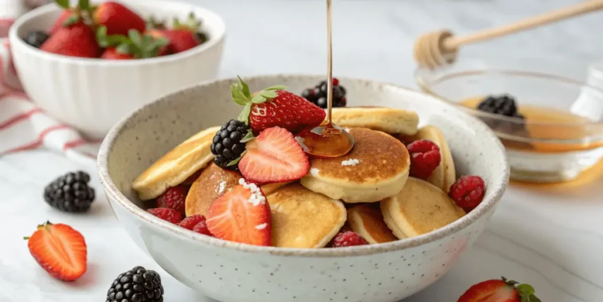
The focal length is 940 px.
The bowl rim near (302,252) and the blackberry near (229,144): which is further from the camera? blackberry
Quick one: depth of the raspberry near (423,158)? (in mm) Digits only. 451
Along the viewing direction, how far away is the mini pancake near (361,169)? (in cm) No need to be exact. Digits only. 42
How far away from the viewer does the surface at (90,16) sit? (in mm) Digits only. 624
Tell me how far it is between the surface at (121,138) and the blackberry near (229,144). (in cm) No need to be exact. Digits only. 6
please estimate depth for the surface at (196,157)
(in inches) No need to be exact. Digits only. 18
